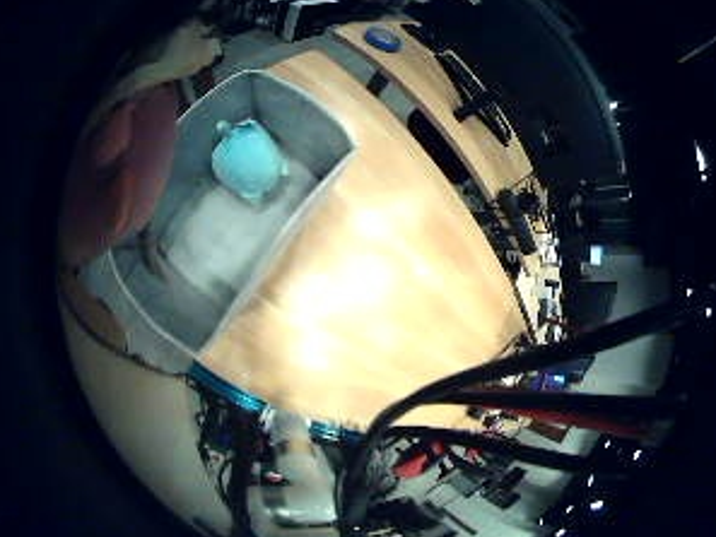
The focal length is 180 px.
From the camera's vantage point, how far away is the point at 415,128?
2.315 feet

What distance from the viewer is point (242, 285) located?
0.312 metres

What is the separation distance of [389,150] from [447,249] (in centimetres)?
31.4

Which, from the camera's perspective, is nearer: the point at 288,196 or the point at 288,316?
the point at 288,196

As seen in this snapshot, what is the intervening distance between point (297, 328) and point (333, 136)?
13.73 inches

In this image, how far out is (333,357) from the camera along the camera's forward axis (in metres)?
0.387

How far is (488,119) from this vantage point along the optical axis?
0.418 m

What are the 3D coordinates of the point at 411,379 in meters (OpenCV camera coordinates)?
(0.142, 0.324, 0.467)

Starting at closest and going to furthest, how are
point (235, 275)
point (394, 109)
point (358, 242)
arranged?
point (235, 275) → point (358, 242) → point (394, 109)

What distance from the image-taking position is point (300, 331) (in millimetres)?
360

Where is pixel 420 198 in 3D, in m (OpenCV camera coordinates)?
(0.162, -0.182, 0.431)

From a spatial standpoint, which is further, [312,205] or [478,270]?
[478,270]

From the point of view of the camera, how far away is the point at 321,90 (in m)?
0.318

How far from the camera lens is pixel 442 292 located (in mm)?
478

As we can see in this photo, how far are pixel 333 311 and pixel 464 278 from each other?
403mm

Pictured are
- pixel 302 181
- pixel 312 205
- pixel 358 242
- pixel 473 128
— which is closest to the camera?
pixel 312 205

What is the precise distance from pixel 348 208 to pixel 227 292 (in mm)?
291

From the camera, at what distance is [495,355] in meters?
0.705

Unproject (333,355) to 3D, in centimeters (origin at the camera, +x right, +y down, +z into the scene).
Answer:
(-5.6, 19.2, 38.7)

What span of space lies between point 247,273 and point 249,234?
0.231 feet

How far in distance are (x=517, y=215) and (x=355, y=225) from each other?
20.24 inches

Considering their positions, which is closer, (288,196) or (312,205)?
(312,205)

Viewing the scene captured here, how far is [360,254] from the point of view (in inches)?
15.35
